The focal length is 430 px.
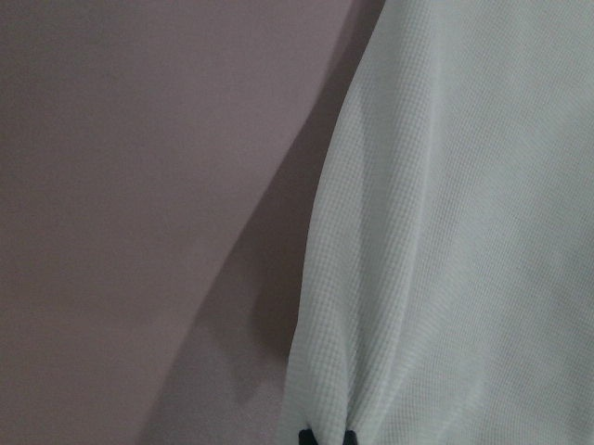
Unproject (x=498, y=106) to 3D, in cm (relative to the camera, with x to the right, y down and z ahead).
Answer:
(11.1, -6.6, 23.8)

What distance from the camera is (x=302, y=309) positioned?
16.6 centimetres

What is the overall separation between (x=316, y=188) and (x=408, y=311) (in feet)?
0.24

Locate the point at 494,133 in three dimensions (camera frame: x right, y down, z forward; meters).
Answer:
(0.108, -0.050, 0.236)

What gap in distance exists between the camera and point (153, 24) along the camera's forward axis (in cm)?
19.8

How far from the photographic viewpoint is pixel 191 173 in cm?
20.1

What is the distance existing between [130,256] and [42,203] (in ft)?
0.14

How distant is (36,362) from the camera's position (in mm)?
184

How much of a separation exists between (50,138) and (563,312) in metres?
0.28

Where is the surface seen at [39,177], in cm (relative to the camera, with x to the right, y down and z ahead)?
(-11.1, -2.0, 18.5)

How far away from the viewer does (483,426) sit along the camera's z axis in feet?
0.75

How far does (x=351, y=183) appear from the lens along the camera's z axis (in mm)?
183

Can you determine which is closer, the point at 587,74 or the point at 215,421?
the point at 215,421

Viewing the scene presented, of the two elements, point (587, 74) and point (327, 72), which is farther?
point (587, 74)

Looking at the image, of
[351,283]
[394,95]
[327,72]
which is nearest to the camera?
[351,283]

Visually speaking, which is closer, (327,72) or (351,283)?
(351,283)

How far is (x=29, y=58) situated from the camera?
0.18 metres

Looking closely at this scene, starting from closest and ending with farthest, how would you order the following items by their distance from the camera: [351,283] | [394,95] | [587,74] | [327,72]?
[351,283], [394,95], [327,72], [587,74]

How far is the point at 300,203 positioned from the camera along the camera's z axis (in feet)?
0.70

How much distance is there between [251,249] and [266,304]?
0.091 ft

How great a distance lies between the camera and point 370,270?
17.0 cm

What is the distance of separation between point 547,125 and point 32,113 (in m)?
0.27

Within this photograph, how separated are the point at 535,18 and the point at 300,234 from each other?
0.19m
